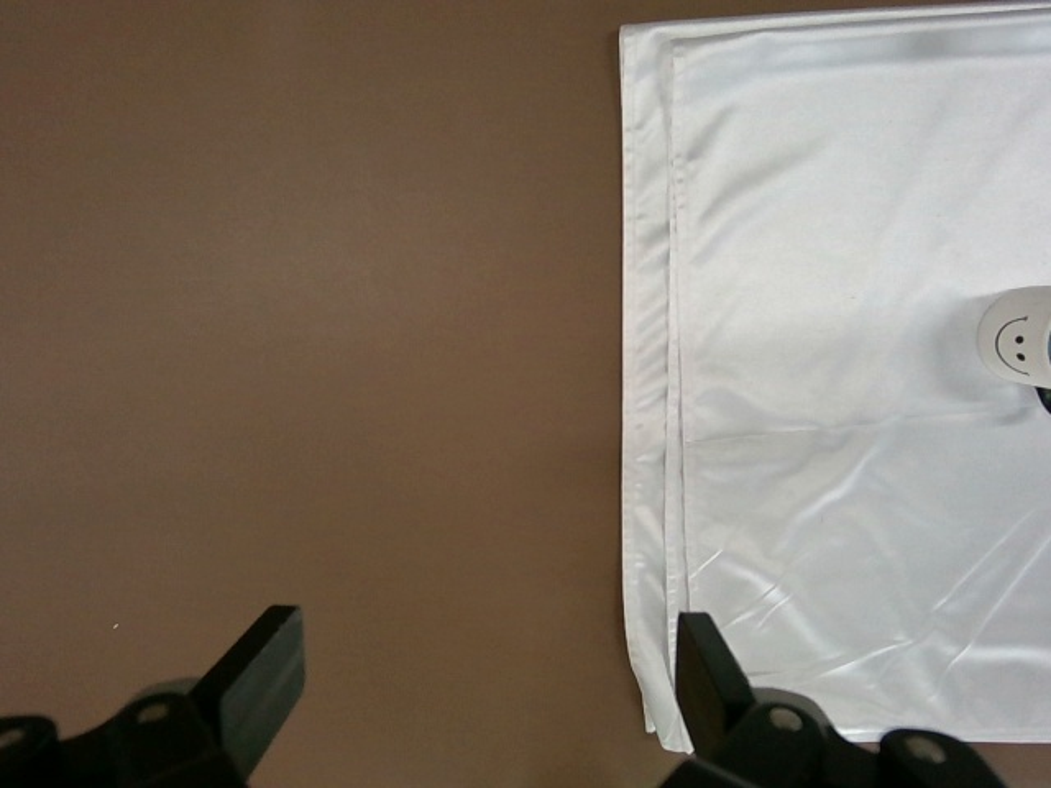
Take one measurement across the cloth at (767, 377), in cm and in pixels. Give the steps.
Real size ≈ 35.3 cm
Opposite edges: (622, 378), (997, 377)
Size in the image = √((997 − 622)² + (378 − 377)²) = 375 px
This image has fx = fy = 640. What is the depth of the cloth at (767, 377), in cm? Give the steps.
Depth = focal length × real size / size in the image = 640 × 35.3 / 375 = 60.2 cm
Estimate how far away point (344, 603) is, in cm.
63.5
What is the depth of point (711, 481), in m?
0.611
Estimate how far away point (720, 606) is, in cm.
63.1
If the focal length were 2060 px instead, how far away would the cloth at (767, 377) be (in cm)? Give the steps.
Depth = focal length × real size / size in the image = 2060 × 35.3 / 375 = 193.9 cm
